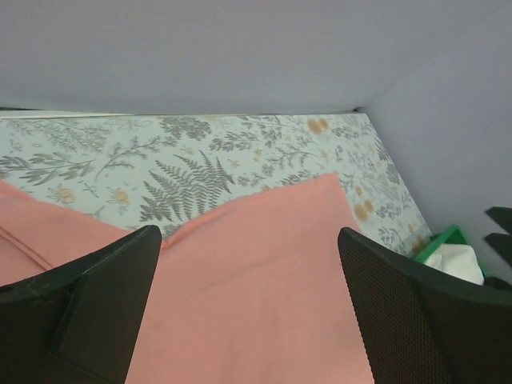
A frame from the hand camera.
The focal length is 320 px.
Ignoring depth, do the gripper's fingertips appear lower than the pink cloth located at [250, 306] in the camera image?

no

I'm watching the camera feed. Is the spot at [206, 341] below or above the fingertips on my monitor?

below

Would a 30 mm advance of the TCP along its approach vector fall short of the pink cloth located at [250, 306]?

yes

